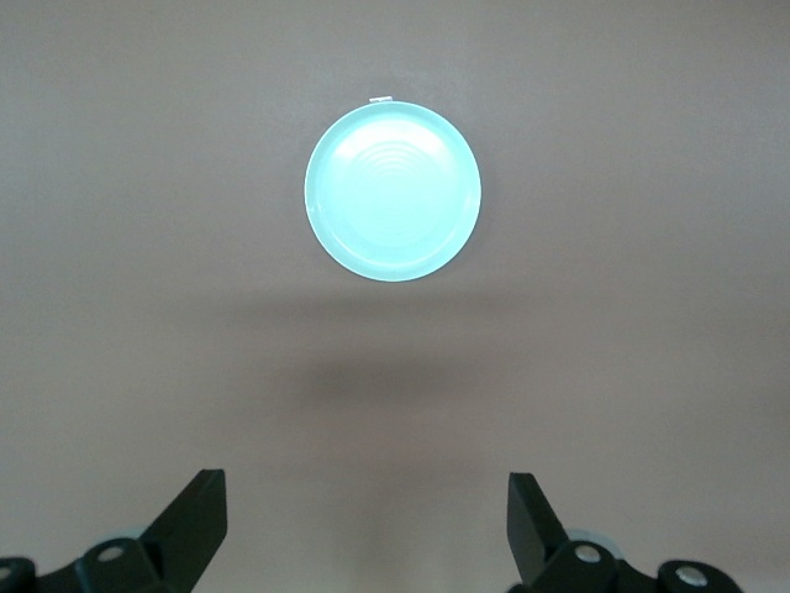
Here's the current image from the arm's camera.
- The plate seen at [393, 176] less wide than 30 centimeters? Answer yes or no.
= yes
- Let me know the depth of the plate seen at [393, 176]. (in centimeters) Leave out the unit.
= 51.1
